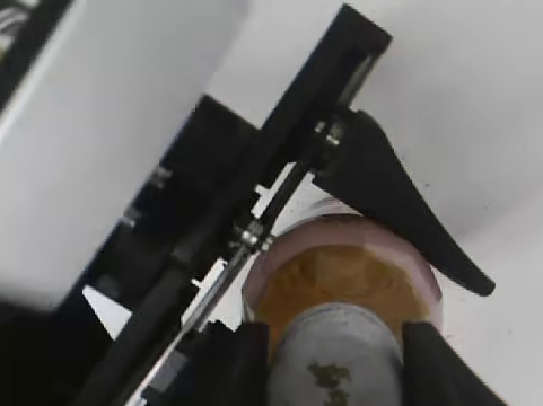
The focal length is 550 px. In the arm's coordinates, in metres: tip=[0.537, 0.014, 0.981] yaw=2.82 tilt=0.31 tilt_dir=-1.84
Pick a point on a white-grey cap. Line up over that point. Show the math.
White-grey cap: at (334, 382)
Spot straight below the gripper: (337, 366)
Gap right in the picture ≈ -0.001 m
Gap up in the picture ≈ 0.002 m
Picture right, in the arm's axes = (cos(yaw), sin(yaw)) = (cos(2.82), sin(2.82)) = (-0.949, 0.316)
Picture up, in the arm's axes = (-sin(yaw), cos(yaw)) = (-0.316, -0.949)
Move = gap right * picture right + gap up * picture up = -0.001 * (-0.949, 0.316) + 0.002 * (-0.316, -0.949) = (0.000, -0.002) m
New position = tip + move = (0.537, 0.014) + (0.000, -0.002) = (0.537, 0.012) m
Distance to move = sqrt(0.000^2 + (-0.002)^2) = 0.002 m
Lined up before the move (within 0.02 m)? 0.002 < 0.02, so yes
